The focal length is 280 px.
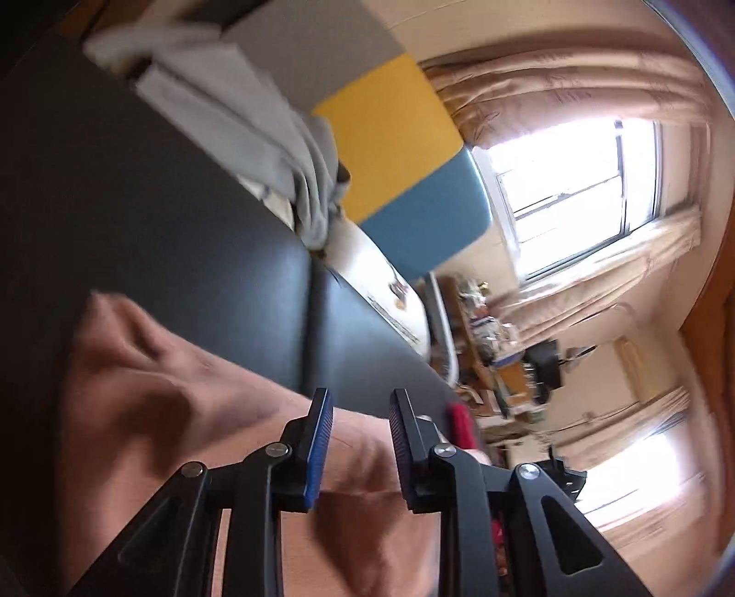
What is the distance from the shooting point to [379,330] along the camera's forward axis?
0.438 meters

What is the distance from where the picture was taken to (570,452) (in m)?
2.071

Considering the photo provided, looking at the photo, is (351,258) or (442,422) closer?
(442,422)

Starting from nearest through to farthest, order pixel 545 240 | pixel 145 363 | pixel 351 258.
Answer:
1. pixel 145 363
2. pixel 351 258
3. pixel 545 240

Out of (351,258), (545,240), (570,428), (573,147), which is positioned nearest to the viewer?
(351,258)

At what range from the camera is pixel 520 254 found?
140.3 cm

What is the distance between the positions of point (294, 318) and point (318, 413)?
0.187 metres

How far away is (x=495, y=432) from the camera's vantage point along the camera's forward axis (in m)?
2.566

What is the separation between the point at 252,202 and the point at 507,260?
4.876 ft

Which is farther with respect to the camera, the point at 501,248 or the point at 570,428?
the point at 570,428

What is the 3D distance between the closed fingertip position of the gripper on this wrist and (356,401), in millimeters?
190

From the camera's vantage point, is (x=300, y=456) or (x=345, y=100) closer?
(x=300, y=456)

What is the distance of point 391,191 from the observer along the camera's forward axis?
2.561 ft

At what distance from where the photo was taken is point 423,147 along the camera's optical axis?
695 mm

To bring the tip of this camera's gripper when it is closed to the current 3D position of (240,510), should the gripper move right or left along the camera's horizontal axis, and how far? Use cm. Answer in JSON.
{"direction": "left", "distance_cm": 2.9}

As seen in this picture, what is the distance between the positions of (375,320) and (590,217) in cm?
164.0

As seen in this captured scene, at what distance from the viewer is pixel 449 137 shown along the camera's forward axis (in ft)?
2.262

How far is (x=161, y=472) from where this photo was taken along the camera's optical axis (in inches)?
4.25

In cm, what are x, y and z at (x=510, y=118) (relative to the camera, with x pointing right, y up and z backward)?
(48.2, 65.4, -64.9)

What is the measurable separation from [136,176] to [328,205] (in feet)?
1.879

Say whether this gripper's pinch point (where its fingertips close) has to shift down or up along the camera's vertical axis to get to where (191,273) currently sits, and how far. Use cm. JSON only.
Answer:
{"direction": "up", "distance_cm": 7.1}

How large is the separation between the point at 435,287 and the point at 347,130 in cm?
64.8

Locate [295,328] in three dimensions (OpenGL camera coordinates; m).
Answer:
(-0.064, -0.007, -0.273)

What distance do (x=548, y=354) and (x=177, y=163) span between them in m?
2.718

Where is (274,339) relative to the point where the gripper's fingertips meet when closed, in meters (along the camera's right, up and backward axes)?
(-0.075, 0.019, -0.111)

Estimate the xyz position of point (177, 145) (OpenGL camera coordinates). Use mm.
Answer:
(-183, 175, -199)

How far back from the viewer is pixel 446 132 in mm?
677
